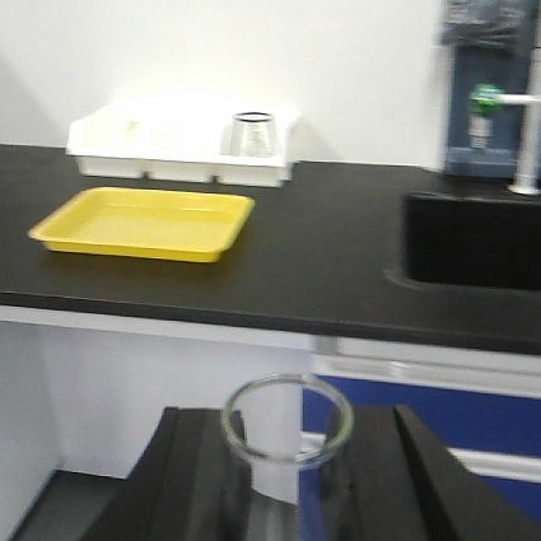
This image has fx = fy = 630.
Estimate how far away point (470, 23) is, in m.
1.251
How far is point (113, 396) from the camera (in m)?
1.474
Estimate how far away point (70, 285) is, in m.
0.943
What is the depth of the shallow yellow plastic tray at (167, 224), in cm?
110.1
